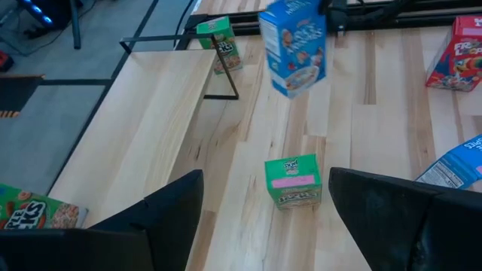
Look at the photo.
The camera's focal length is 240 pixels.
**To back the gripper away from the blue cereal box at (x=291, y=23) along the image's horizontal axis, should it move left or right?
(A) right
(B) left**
B

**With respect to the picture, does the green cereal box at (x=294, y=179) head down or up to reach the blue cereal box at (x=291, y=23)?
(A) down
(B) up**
B

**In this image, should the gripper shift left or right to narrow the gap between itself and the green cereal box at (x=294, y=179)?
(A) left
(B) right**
B

